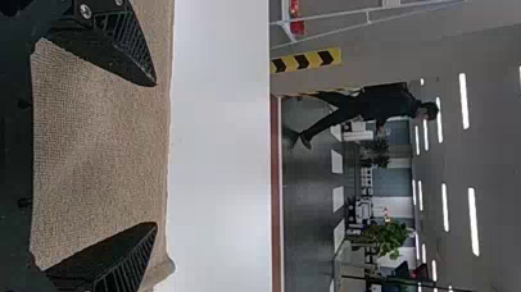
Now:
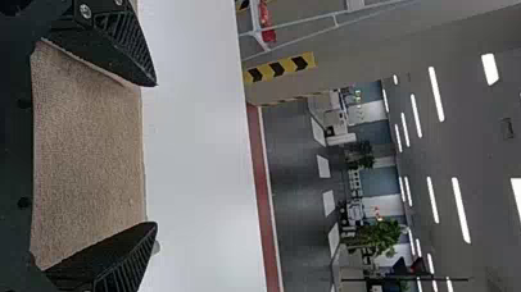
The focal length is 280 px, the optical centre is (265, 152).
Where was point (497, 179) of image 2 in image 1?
[517, 196]
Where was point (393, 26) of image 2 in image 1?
[428, 28]
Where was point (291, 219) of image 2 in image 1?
[299, 212]
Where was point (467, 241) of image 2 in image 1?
[476, 253]
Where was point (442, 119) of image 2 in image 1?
[466, 127]
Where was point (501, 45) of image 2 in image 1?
out of view
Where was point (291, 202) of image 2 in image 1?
[301, 196]
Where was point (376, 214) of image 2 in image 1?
[385, 215]
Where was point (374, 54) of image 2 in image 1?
[404, 55]
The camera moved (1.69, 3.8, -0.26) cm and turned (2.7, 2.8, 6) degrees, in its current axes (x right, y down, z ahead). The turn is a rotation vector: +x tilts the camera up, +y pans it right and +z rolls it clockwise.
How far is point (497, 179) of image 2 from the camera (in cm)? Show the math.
In image 1: (517, 196)
Lens distortion: small
Without the rotation = (517, 196) rotated by (-2.7, -2.8, -6) degrees = (498, 182)
Disparity in y = 182 - 179 = 3 px, too small to triangulate
Estimated depth ~ 377.8 cm
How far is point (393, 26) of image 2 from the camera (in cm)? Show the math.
In image 1: (428, 28)
Lens distortion: small
Without the rotation = (428, 28) rotated by (-2.7, -2.8, -6) degrees = (395, 32)
Disparity in y = 32 - 26 = 6 px, too small to triangulate
Estimated depth ~ 194.5 cm
